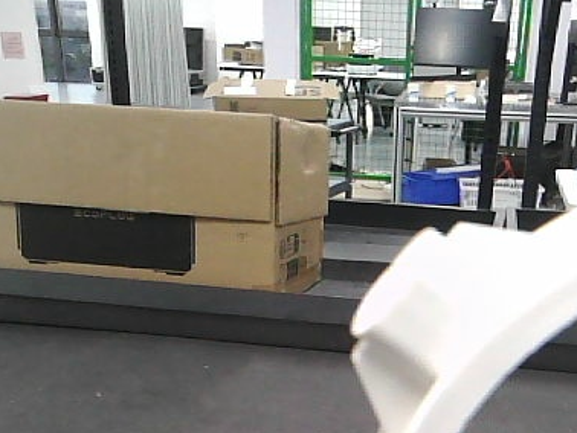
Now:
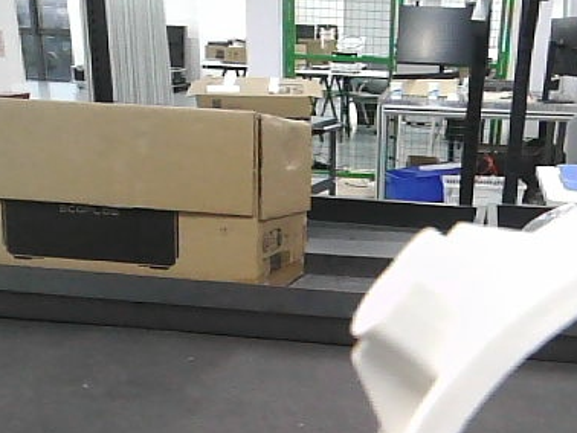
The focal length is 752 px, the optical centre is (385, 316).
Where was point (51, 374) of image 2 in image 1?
[63, 382]
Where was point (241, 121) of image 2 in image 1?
[259, 124]
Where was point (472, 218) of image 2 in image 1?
[489, 222]
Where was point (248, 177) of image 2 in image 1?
[265, 182]
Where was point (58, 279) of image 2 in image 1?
[72, 285]
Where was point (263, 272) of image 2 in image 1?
[280, 278]
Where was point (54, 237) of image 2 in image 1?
[68, 241]
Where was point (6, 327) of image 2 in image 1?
[20, 332]
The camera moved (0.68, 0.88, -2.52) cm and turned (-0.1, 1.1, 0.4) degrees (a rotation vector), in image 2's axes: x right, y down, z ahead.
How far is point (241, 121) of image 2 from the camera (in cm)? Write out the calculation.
In image 1: (259, 124)
Lens distortion: small
With the camera's turn undone = (259, 124) rotated by (0.1, -1.1, -0.4) degrees = (243, 123)
Disparity in x = 243 - 241 = 2 px, too small to triangulate
Depth by eye: about 94.2 cm
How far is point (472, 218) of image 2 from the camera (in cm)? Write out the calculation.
In image 1: (489, 222)
Lens distortion: small
With the camera's turn undone = (489, 222) rotated by (0.1, -1.1, -0.4) degrees = (474, 220)
Disparity in x = 474 - 472 = 2 px, too small to triangulate
Depth by eye: about 173.8 cm
